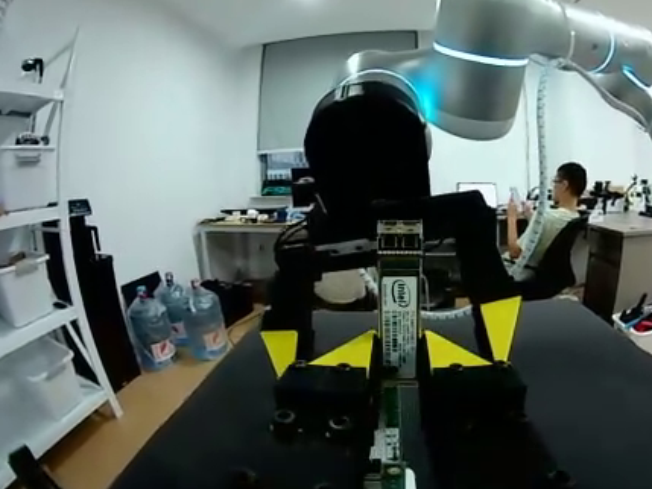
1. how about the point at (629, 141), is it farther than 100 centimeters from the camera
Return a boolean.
true
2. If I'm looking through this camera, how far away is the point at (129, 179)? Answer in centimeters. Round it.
197 centimeters
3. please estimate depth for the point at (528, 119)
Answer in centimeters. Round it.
240 centimeters
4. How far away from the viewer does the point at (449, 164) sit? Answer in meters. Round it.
2.77 meters
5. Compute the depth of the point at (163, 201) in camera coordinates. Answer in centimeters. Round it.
234 centimeters
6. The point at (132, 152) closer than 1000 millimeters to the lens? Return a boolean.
false
